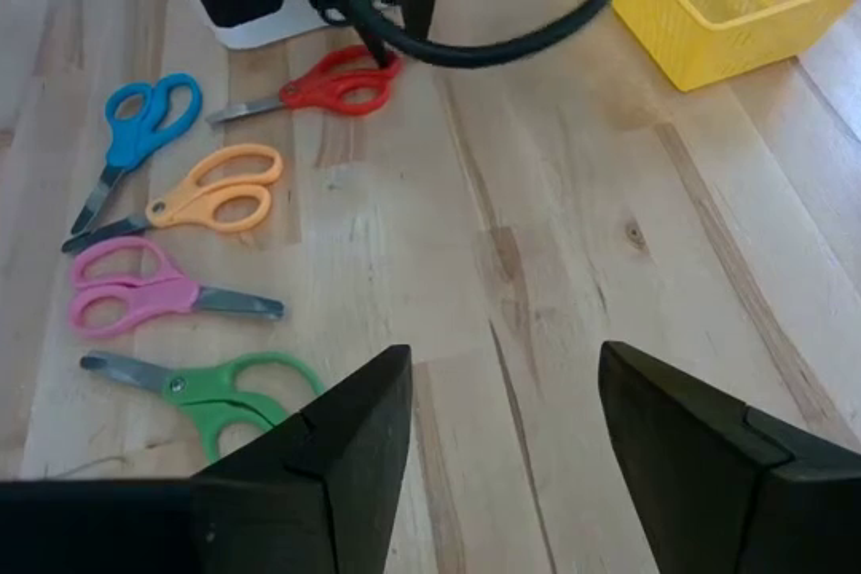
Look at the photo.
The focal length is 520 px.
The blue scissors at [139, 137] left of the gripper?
Yes
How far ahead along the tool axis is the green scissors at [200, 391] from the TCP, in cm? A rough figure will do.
11 cm
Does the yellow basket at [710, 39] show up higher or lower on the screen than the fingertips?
Higher
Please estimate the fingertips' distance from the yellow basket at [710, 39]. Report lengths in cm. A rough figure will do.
24 cm
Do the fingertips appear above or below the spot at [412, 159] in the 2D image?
Below
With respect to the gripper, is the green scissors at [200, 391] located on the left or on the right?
Left
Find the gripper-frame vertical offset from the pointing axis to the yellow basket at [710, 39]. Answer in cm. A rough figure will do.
Up: 8 cm
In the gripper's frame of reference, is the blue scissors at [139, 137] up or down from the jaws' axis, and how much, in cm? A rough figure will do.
Up: 3 cm
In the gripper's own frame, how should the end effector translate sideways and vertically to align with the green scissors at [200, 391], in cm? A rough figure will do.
Left: 13 cm / down: 7 cm
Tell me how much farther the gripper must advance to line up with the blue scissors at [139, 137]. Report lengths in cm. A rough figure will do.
22 cm
